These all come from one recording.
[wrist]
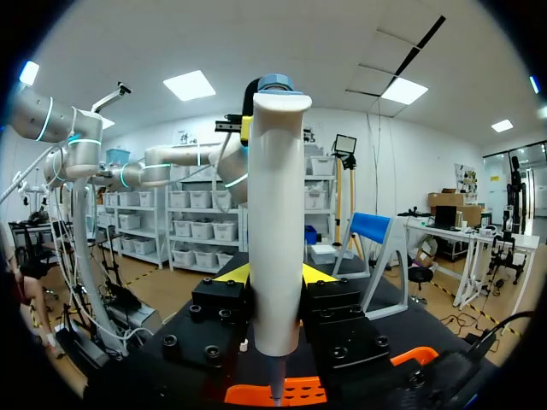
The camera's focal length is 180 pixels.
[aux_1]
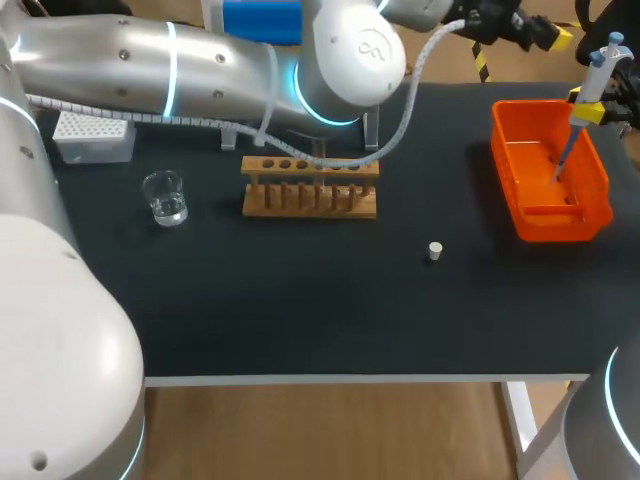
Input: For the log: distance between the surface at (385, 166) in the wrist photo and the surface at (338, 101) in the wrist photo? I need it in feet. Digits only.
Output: 4.4
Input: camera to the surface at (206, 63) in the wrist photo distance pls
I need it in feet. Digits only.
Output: 5.1
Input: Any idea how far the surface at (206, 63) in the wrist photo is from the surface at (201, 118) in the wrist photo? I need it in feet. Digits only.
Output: 4.6
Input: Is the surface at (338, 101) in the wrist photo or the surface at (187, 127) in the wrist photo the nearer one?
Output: surface at (338, 101) in the wrist photo
